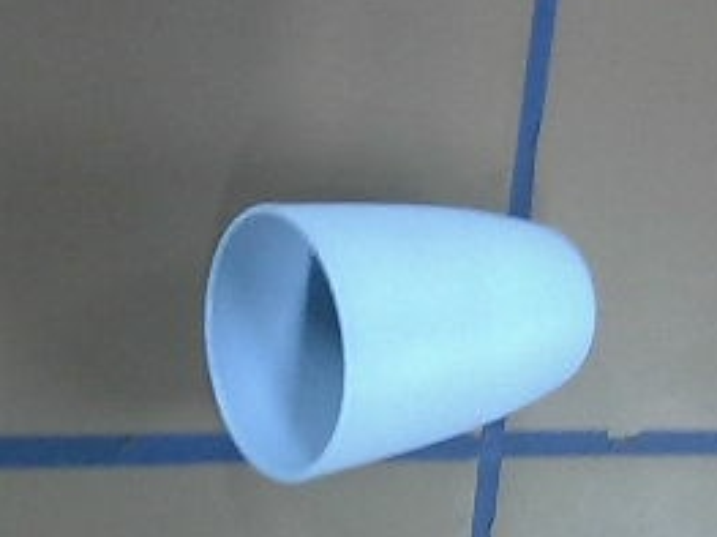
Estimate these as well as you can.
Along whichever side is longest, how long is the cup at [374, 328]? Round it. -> 12 cm.
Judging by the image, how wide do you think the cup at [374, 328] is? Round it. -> 7 cm.
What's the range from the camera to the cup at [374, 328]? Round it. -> 34 cm.
